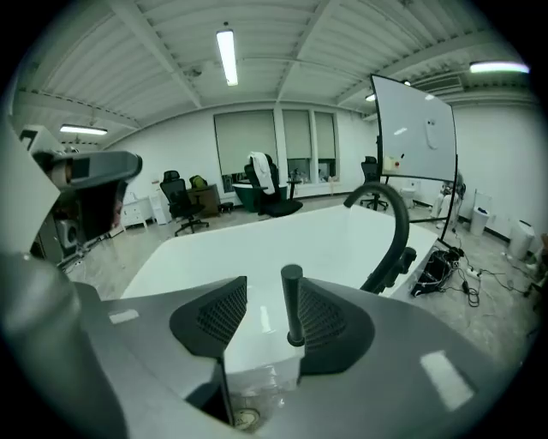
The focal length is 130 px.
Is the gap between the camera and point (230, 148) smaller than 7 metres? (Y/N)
Y
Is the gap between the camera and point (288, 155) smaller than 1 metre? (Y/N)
N
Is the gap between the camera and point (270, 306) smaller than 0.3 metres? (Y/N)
N
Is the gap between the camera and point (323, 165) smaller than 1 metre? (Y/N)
N
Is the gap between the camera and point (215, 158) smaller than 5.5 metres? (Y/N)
Y
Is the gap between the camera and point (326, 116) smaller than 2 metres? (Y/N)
N
